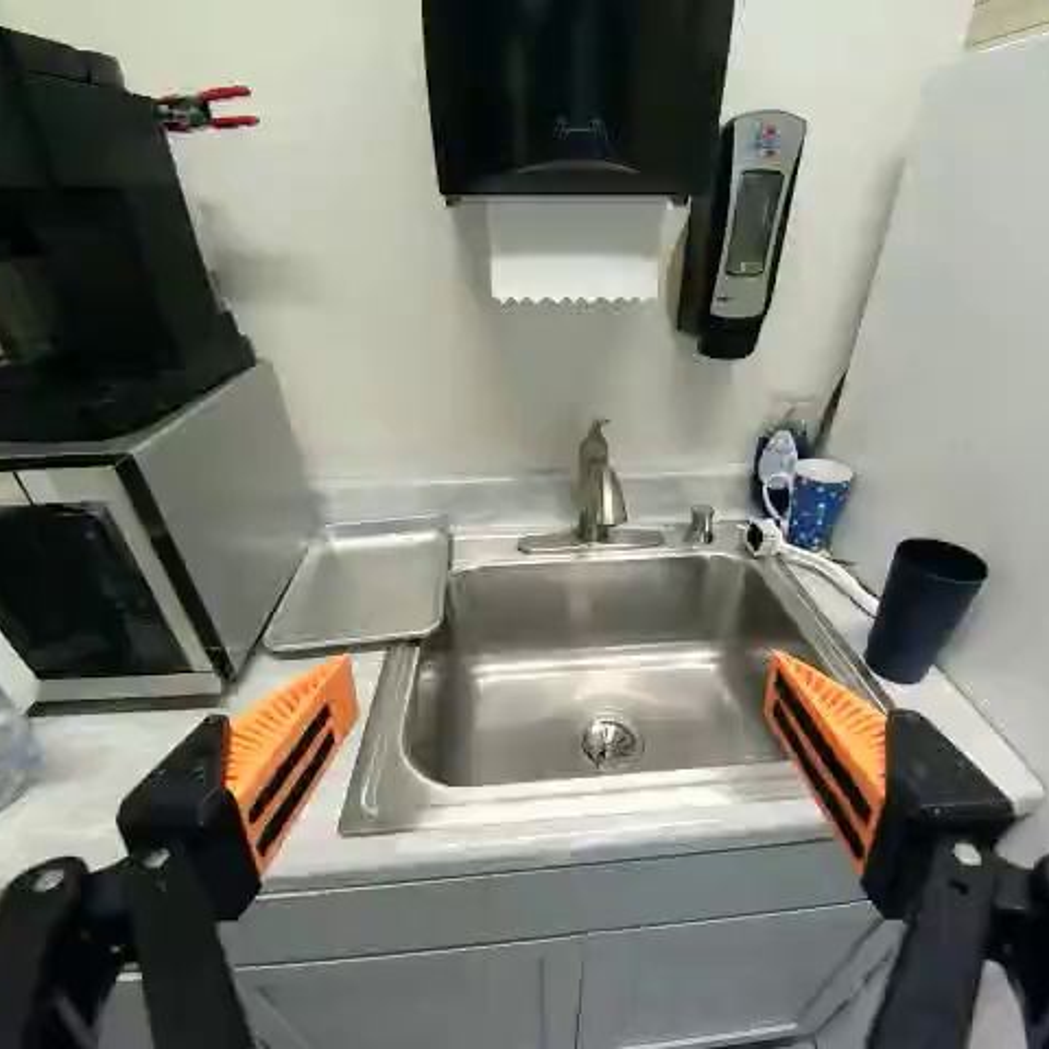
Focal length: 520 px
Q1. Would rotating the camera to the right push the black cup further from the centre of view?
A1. no

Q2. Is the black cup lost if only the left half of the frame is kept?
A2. yes

